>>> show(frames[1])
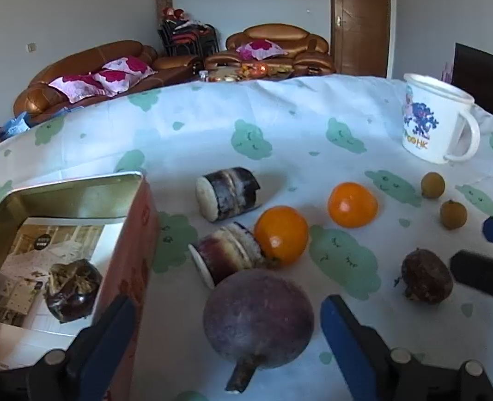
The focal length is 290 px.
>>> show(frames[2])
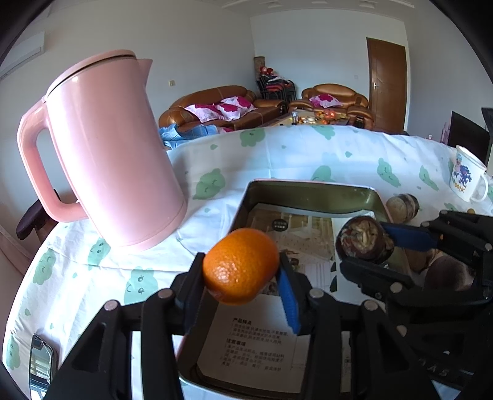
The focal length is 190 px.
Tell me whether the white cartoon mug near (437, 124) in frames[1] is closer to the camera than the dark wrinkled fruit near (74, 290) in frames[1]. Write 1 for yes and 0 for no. 0
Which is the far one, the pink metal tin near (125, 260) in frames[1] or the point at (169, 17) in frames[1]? point at (169, 17) in frames[1]
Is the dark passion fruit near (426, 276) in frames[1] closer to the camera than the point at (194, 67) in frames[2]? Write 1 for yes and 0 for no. 1
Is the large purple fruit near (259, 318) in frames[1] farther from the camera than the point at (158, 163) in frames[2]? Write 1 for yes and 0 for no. 0
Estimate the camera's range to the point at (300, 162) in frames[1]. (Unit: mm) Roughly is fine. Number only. 297
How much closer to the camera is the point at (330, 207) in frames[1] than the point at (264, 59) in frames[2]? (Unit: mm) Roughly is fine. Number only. 3127
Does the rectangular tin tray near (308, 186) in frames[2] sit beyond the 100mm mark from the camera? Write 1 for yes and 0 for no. 1
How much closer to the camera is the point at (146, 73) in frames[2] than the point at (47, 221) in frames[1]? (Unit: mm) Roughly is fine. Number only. 60
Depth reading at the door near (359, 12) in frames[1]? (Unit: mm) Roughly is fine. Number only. 3212
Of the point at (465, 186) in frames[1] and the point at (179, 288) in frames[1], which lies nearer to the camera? point at (179, 288) in frames[1]
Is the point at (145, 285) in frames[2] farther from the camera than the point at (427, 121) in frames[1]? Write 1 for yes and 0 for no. 0
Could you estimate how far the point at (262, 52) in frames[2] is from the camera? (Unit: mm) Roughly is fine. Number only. 3231
